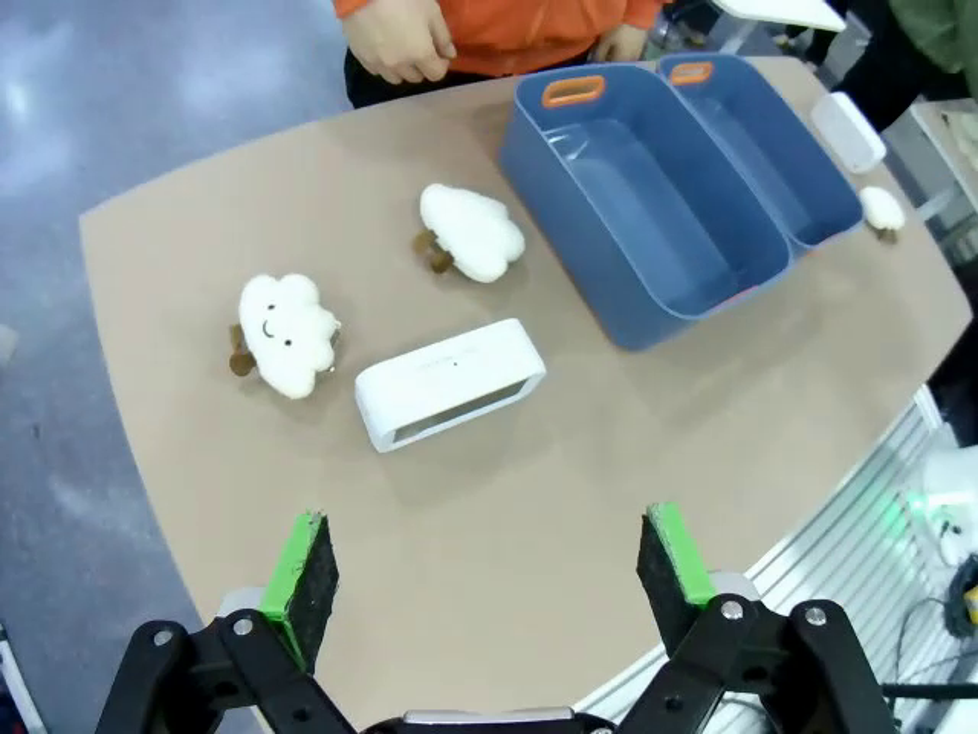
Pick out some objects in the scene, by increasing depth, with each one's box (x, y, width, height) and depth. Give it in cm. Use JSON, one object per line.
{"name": "white rectangular box", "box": [355, 318, 191, 135], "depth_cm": 37.6}
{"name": "white cloud plush toy", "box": [238, 274, 103, 125], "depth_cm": 39.5}
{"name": "white cloud plush toy", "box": [420, 184, 104, 99], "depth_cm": 46.7}
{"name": "blue plastic bin", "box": [501, 64, 291, 286], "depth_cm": 55.9}
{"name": "blue plastic bin", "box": [660, 54, 203, 198], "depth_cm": 63.3}
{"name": "white rectangular box", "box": [811, 92, 75, 82], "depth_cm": 71.8}

